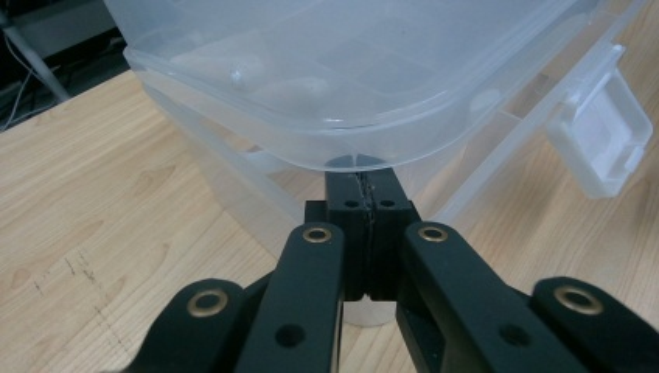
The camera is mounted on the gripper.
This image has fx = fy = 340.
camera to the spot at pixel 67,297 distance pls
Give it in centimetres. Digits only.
21.3
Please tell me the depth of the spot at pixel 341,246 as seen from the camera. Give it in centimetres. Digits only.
7.3
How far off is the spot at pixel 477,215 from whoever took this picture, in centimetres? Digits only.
23.2
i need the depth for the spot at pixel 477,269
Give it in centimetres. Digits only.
6.4
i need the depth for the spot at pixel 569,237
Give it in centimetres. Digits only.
21.8
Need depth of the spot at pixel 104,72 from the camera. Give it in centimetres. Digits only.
164.5
